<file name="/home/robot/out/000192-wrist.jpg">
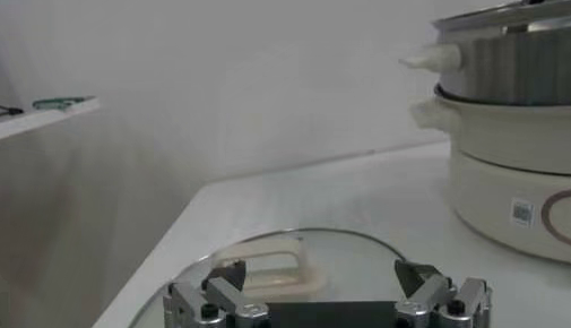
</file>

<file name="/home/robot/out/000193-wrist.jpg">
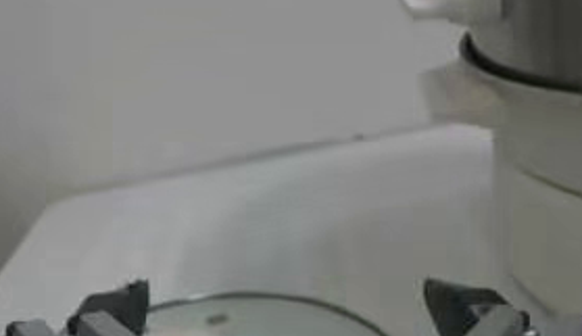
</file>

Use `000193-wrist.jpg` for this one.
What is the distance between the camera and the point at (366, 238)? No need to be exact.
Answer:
~21 in
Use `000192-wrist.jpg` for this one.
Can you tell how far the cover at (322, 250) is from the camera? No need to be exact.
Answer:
~17 in
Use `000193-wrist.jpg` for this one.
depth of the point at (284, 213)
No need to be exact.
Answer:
~24 in
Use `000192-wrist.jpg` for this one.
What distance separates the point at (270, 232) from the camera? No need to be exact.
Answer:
~20 in
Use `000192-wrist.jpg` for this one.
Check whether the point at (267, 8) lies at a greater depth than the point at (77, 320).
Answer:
no
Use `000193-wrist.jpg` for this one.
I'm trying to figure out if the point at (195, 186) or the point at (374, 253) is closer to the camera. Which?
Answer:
the point at (374, 253)
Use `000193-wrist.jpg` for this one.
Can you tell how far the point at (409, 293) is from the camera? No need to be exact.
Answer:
~18 in
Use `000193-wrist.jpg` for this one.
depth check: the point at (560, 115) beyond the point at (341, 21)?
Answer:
no
